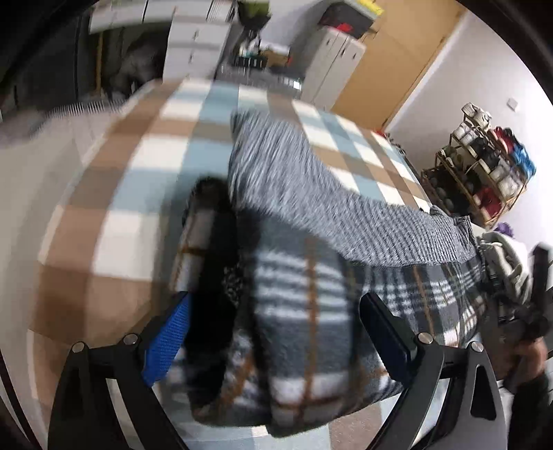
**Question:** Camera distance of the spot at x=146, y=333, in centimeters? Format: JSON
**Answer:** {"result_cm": 6.9}

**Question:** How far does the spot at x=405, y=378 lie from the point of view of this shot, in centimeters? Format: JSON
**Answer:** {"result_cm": 5.6}

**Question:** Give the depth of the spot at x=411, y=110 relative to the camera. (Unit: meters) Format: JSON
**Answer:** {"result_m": 1.617}

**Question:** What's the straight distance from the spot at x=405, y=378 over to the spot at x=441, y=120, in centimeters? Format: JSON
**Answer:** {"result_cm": 222.3}

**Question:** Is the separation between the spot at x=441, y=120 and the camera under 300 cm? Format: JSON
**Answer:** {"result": true}

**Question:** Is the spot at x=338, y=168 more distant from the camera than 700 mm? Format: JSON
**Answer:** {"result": false}

